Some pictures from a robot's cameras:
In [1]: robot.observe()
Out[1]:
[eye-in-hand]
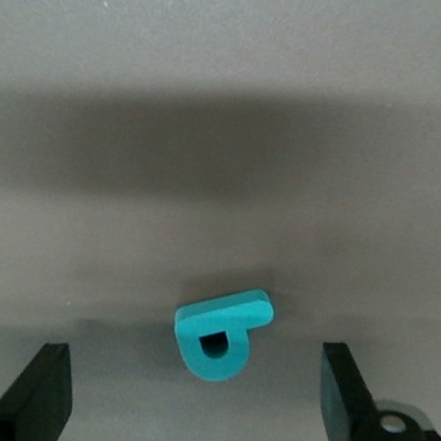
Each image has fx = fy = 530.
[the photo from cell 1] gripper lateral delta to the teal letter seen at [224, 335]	right by 9 mm
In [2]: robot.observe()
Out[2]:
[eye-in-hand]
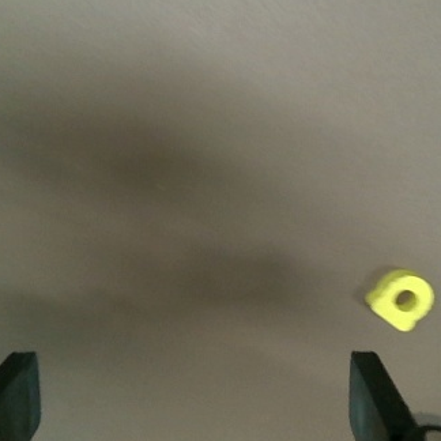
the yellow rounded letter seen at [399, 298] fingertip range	117 mm
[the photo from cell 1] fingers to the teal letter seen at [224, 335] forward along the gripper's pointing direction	7 mm
